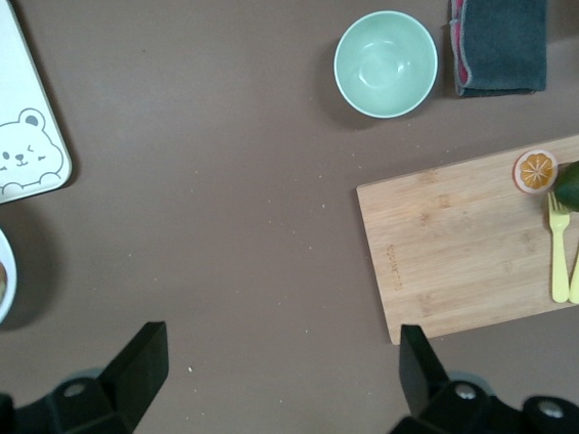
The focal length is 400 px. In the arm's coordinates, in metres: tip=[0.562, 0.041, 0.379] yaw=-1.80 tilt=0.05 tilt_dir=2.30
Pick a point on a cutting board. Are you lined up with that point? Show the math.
Cutting board: at (459, 242)
Where the gripper would land: (311, 189)
Offset right in the picture ≈ 0.200 m
Offset up in the picture ≈ -0.071 m
Picture right, in the arm's axes = (cos(yaw), sin(yaw)) = (cos(-1.80), sin(-1.80)) = (-0.227, -0.974)
Picture up, in the arm's axes = (-sin(yaw), cos(yaw)) = (0.974, -0.227)
Move = offset right * picture right + offset up * picture up = 0.200 * (-0.227, -0.974) + (-0.071) * (0.974, -0.227) = (-0.115, -0.179) m
New position = tip + move = (0.562, 0.041) + (-0.115, -0.179) = (0.447, -0.138) m
Distance to move = sqrt((-0.115)^2 + (-0.179)^2) = 0.213 m
Lined up (within 0.02 m)? 0.213 >= 0.02, so no
